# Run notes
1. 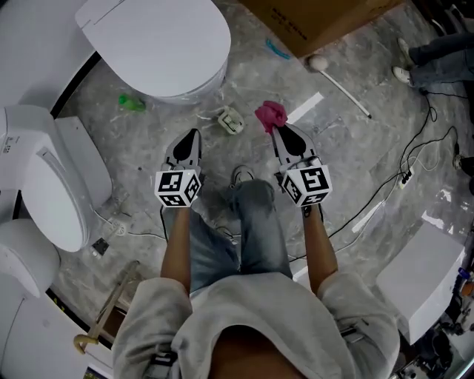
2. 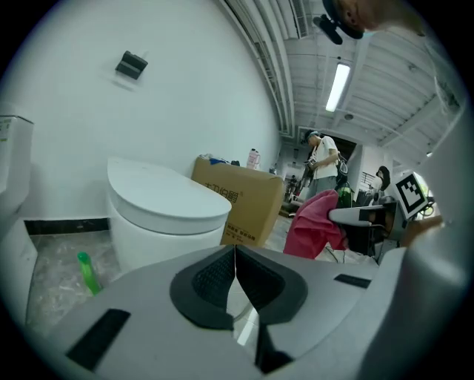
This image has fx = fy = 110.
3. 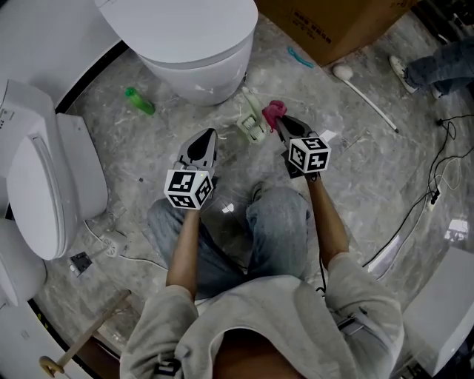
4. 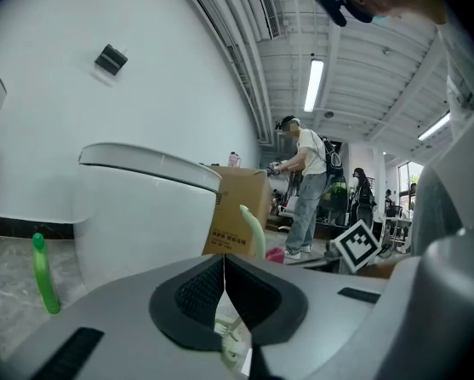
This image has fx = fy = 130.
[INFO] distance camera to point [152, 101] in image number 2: 0.495m
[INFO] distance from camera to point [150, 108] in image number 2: 0.508m
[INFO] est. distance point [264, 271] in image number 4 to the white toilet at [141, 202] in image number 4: 0.189m
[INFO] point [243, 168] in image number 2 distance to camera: 0.763m
